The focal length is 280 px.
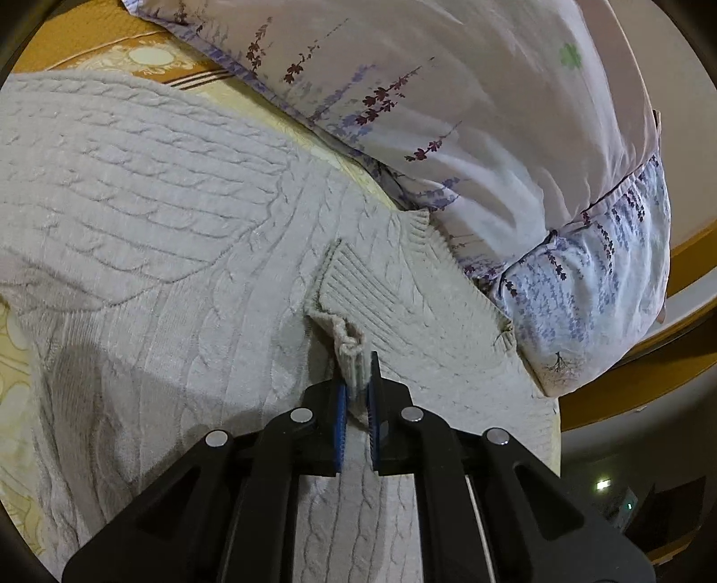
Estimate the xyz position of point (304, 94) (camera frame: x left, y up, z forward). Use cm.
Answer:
(3.9, 14.6, 16.5)

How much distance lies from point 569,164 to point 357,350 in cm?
25.2

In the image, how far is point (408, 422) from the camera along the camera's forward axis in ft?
0.240

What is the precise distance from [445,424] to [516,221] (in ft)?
0.724

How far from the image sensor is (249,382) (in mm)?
90

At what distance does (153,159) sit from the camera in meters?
0.087

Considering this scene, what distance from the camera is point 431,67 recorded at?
13.4 cm

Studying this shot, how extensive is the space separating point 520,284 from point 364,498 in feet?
0.917

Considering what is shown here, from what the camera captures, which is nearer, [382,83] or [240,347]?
[240,347]

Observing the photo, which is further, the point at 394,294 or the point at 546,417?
the point at 546,417

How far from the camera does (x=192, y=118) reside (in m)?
0.107

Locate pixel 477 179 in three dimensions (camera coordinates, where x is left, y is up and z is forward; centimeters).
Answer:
(-9.9, 9.1, 19.8)

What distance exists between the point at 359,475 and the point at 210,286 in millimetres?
102

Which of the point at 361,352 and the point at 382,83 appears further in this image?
the point at 382,83

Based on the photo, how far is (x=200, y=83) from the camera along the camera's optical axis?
0.429 ft

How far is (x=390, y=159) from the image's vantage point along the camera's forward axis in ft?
0.663

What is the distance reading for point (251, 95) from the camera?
164mm

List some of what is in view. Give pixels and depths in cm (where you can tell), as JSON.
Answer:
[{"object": "cream cable-knit sweater", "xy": [157, 215]}, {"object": "ribbed sleeve cuff", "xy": [359, 287], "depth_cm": 15.0}]
